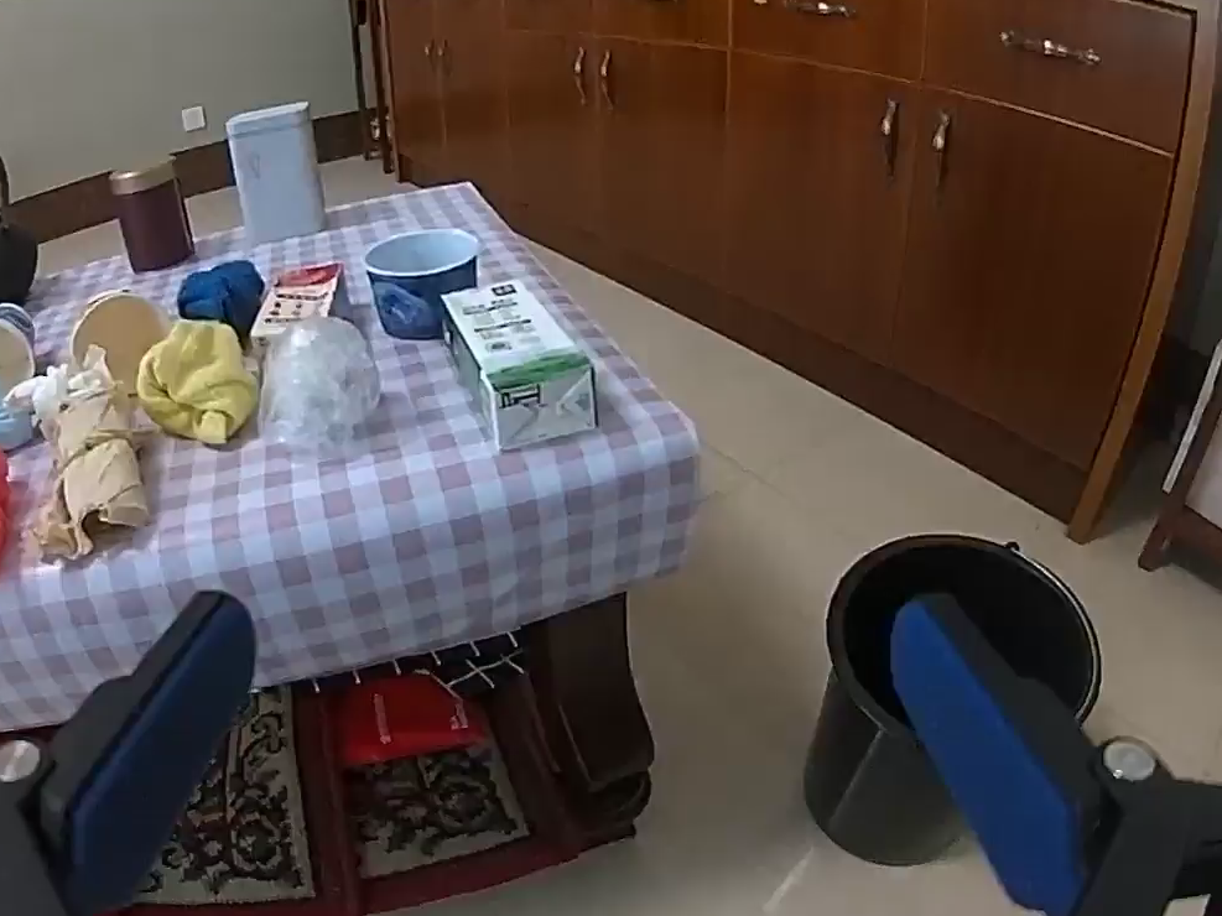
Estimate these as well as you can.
### Point to the brown paper wad.
(92, 470)

### Does the photo show an empty black bucket?
yes

### Where in the image can you see the blue cloth ball?
(219, 296)

